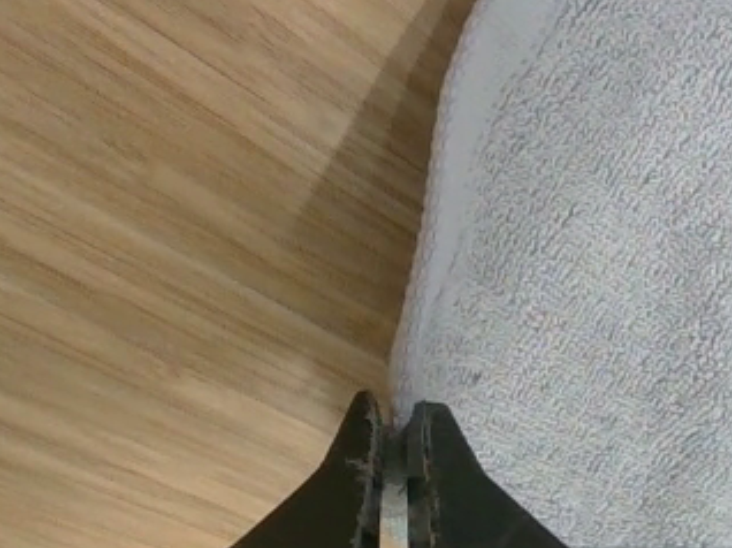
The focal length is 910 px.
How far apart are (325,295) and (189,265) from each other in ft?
0.078

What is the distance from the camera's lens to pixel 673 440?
0.183 m

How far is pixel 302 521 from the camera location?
92 millimetres

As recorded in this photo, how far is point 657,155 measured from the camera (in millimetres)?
162

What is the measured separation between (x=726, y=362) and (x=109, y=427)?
4.73 inches

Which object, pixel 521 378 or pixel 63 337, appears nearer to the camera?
pixel 63 337

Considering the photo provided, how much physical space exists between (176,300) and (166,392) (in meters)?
0.017

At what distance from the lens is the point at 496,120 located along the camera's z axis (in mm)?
153

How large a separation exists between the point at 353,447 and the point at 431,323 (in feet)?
0.157

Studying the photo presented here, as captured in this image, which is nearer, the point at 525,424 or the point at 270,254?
the point at 270,254

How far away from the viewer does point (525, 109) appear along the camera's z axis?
0.506 ft

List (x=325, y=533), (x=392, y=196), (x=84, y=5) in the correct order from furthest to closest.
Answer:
(x=392, y=196)
(x=84, y=5)
(x=325, y=533)

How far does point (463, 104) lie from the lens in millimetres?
149

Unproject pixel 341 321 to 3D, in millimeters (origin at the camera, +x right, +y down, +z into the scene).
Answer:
(-4, 8, 160)

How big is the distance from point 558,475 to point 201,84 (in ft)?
0.335

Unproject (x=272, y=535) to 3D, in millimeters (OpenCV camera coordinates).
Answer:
(-9, 26, 88)

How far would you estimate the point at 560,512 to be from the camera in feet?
0.600

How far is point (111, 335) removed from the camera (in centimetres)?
15.1

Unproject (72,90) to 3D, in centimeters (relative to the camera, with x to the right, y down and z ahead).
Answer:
(-4.3, -2.7, 13.6)

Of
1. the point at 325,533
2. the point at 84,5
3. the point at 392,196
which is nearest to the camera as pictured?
the point at 325,533

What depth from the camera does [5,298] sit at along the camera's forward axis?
14.4 cm

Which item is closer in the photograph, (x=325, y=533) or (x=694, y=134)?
(x=325, y=533)
